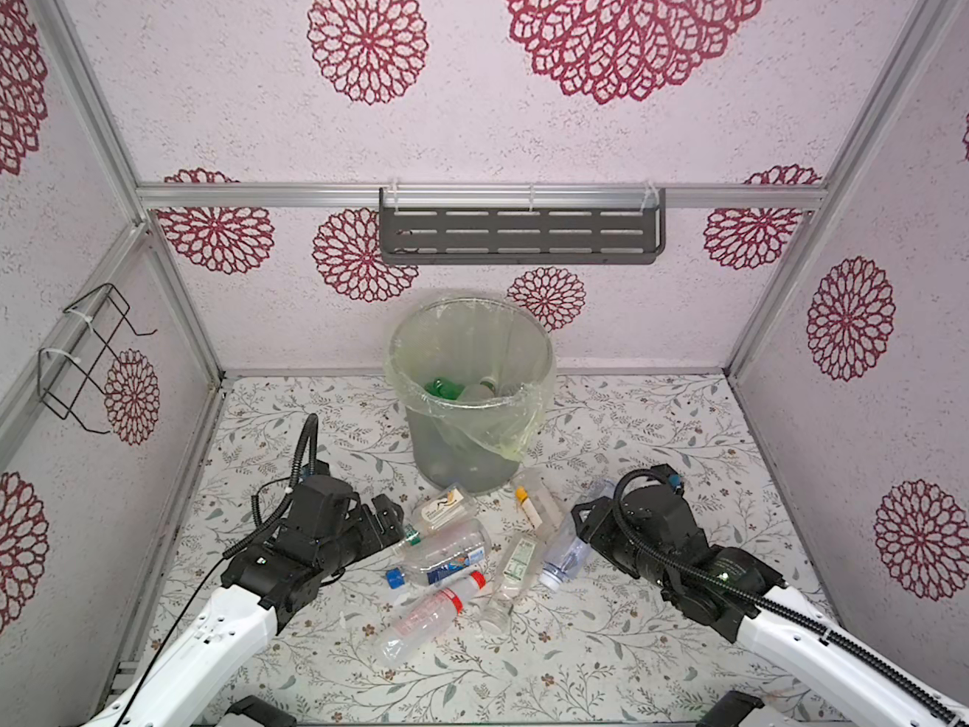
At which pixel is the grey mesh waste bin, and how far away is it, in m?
(471, 374), 1.056 m
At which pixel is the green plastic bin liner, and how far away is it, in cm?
(483, 370), 105.4 cm
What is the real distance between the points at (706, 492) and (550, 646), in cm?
43.4
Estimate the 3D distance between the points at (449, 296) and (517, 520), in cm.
42.0
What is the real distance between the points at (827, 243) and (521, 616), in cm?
85.9
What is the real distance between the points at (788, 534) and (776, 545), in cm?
3.7
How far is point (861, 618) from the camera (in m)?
0.897
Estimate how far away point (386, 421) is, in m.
1.150
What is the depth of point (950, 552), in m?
0.752
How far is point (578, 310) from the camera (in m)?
1.173
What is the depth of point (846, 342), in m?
0.946
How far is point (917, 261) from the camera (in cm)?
80.4
